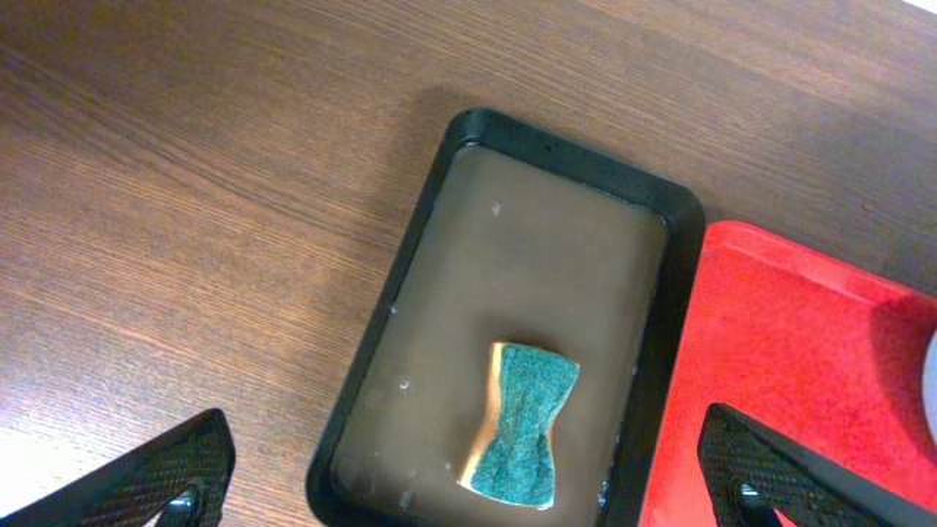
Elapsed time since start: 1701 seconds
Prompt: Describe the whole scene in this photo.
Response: A black tray holding a teal and pale orange sponge sits on a brown wood-grain surface. To its right is a red item with part of a pale rounded object at the photo's edge. Two dark gripper fingers reach in from the bottom corners.

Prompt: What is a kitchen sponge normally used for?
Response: It is normally used for scrubbing and wiping dishes or surfaces clean.

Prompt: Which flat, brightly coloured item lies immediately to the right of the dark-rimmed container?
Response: A red item lies immediately to its right.

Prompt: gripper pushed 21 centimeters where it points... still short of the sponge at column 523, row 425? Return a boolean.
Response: false

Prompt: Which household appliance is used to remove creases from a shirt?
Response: An iron

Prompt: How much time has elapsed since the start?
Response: 1701 seconds

